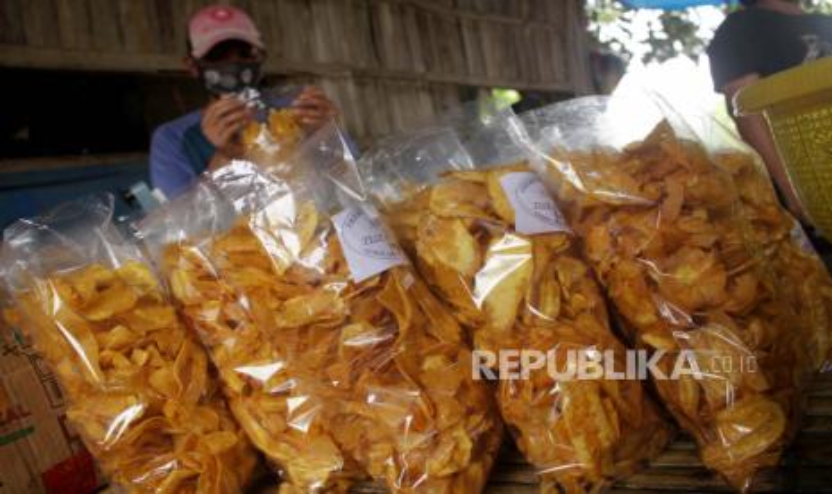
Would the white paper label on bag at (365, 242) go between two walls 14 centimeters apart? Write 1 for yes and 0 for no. 1
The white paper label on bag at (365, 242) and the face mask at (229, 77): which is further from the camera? face mask
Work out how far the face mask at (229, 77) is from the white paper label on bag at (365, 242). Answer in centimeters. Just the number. 106.5
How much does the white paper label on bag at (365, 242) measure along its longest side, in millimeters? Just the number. 104
